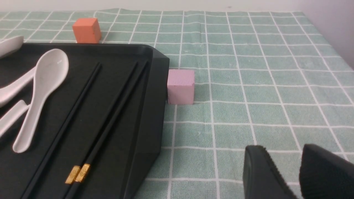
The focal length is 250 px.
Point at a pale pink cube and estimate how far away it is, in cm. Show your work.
Pixel: (180, 86)
Edge pixels: (181, 69), (181, 104)
Apparent size = 104 − 69 = 35 px
Real size ≈ 4.9 cm
Distance = focal length × real size ÷ apparent size = 250 × 4.9 ÷ 35 = 35.0 cm
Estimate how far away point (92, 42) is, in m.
0.478
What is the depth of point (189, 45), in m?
0.478
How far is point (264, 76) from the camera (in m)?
0.395
